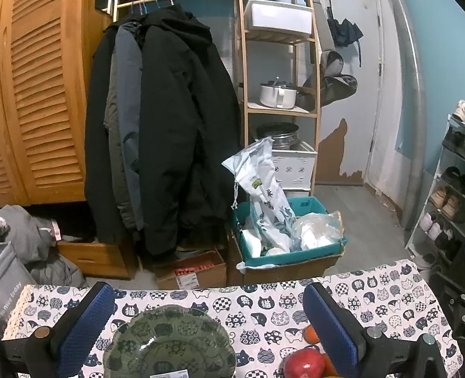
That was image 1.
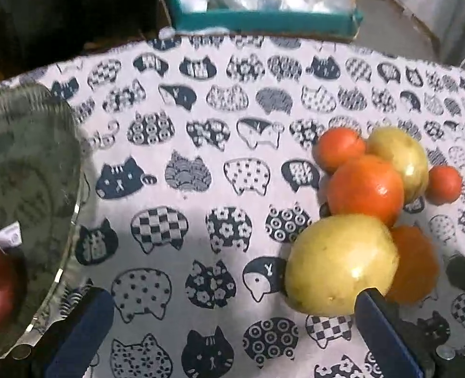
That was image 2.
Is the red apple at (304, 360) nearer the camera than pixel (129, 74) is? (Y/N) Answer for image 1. Y
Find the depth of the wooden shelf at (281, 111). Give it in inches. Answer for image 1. 32.5
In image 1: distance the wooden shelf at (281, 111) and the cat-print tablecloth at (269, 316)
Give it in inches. 27.4
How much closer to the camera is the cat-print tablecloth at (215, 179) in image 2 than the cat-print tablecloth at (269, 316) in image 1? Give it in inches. 7.7
